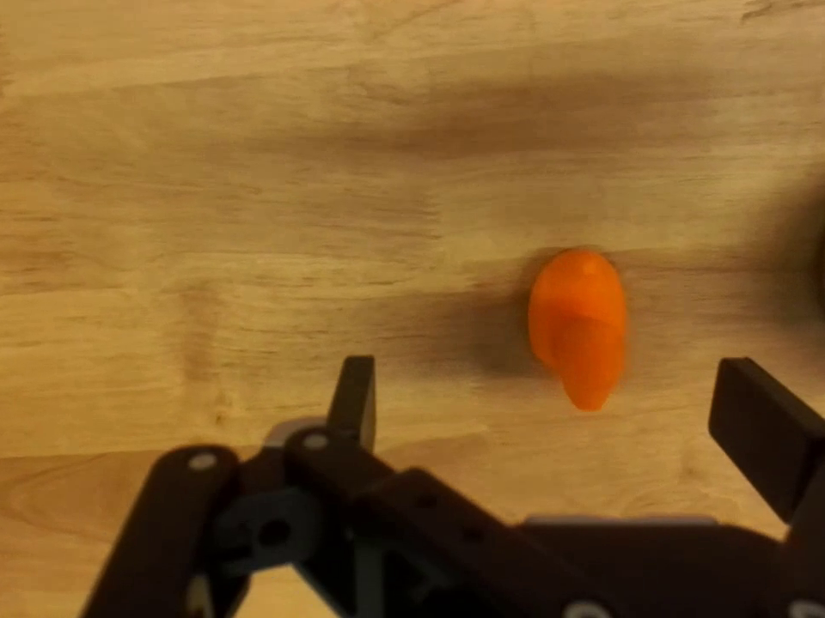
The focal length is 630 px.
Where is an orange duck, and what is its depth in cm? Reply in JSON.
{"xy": [579, 322], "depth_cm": 21.8}
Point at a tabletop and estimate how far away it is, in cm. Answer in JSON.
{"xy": [131, 197], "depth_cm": 24.8}
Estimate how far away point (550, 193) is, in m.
0.24
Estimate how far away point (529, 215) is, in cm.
24.1
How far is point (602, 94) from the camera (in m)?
0.23
